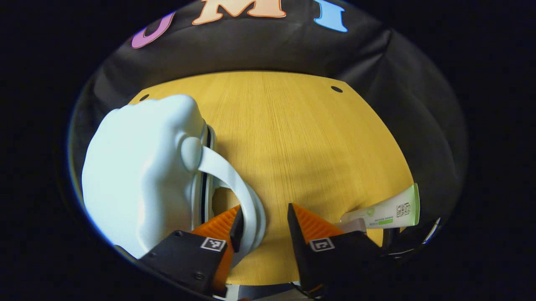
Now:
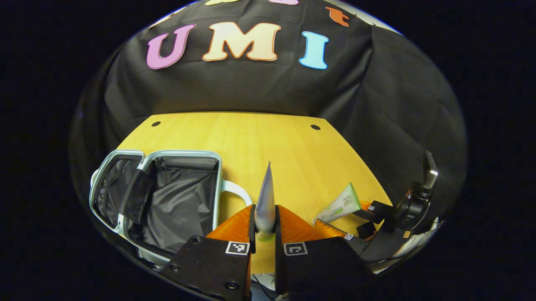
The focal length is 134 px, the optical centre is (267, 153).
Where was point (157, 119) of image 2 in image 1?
[146, 93]
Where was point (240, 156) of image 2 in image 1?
[241, 122]
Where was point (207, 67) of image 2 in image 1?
[199, 30]
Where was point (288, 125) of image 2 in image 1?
[303, 85]
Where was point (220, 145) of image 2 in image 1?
[215, 110]
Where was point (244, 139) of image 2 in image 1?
[247, 101]
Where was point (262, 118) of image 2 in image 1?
[271, 77]
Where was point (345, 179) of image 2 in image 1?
[376, 158]
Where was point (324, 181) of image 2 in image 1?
[354, 160]
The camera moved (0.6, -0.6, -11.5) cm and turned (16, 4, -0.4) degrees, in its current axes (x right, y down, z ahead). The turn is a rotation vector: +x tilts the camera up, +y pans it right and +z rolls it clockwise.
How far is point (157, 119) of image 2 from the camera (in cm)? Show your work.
In image 1: (146, 93)
Lens distortion: too large to triangulate
Estimated depth ≈ 53.5 cm
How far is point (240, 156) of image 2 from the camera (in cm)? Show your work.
In image 1: (241, 122)
Lens distortion: small
With the camera's turn undone = (241, 122) rotated by (-16, -4, 0.4) degrees = (232, 160)
Parallax in x = 232 − 240 = -8 px, too small to triangulate
Estimated depth ≈ 40.7 cm
